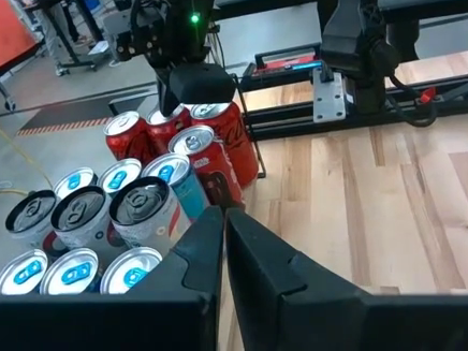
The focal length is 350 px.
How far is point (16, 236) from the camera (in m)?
0.31
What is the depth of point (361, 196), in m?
0.46
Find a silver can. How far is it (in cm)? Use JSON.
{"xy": [20, 276], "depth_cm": 29.7}
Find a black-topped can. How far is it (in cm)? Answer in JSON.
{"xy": [79, 218], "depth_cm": 29.7}
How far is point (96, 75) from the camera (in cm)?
397.1
